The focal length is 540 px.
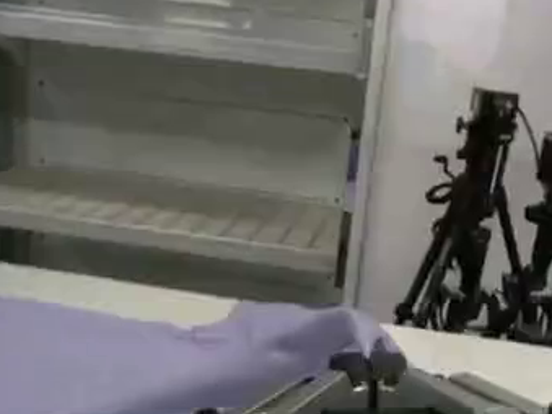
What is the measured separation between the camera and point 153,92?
1422mm

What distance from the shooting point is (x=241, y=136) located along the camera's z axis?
1389 mm

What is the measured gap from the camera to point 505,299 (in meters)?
1.079

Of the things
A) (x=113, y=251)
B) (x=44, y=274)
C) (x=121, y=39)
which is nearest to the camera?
(x=44, y=274)

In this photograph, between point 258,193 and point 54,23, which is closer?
point 54,23

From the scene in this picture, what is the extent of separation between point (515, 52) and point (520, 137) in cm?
22.4

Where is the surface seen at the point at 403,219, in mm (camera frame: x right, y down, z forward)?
(335, 32, 1392)

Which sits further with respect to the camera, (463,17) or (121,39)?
(463,17)

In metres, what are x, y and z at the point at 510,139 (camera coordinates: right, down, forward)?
(0.407, -0.118, 0.899)

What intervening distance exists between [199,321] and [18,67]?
1.150 m

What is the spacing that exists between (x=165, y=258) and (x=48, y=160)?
403mm

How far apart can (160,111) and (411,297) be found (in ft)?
2.594

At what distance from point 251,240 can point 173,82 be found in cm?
53.6

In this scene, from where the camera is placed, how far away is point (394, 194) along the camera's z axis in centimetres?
138.4

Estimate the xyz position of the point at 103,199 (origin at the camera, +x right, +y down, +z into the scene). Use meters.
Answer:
(-0.379, -0.013, 1.276)

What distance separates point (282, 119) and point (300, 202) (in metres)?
0.207

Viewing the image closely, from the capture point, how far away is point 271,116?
1.358 meters

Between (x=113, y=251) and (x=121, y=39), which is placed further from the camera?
(x=113, y=251)

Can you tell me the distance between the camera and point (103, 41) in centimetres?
104.4

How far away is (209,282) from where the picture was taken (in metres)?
1.455

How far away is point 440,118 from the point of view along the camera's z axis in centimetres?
135.5

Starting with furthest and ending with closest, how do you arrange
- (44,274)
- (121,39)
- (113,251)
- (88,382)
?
1. (113,251)
2. (121,39)
3. (44,274)
4. (88,382)

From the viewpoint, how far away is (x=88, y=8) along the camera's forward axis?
56.51 inches
